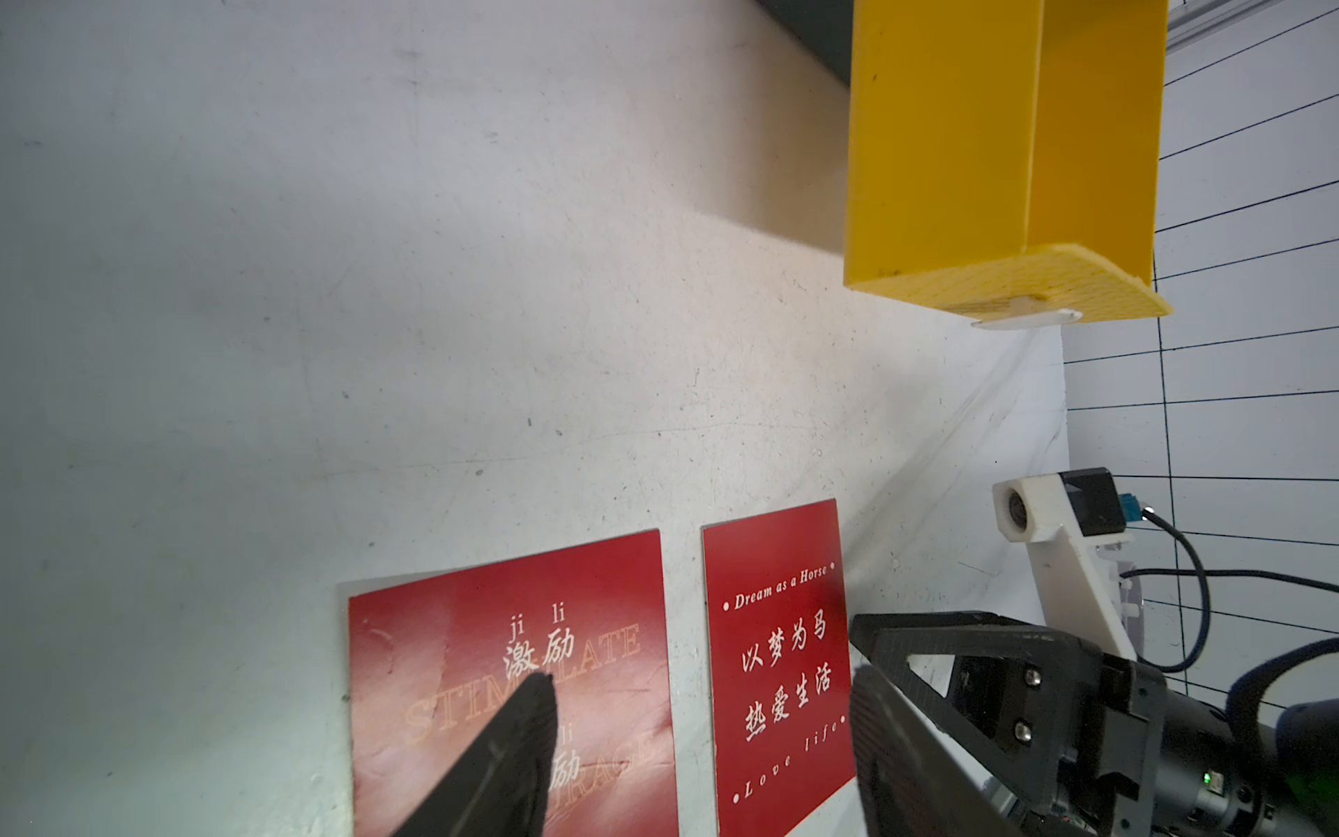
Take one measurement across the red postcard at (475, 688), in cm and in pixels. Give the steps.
Actual size ~ 10.2 cm
Opposite edges: (350, 692), (668, 683)
Size in the image = sqrt((668 - 350)**2 + (692 - 683)**2) = 318 px
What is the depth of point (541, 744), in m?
0.089
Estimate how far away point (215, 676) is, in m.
0.102
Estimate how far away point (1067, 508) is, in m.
0.228
